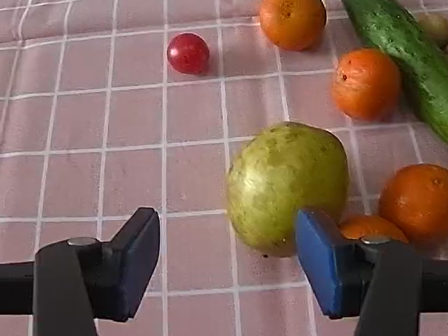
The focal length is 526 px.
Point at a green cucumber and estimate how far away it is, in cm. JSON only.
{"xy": [413, 61], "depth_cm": 30.7}
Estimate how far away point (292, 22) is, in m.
0.338
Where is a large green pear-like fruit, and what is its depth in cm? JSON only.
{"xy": [286, 187], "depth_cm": 24.2}
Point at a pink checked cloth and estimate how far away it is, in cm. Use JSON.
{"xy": [12, 46], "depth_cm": 38.4}
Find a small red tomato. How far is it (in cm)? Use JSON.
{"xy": [187, 53], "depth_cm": 34.1}
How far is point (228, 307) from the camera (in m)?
0.264
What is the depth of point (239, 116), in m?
0.334
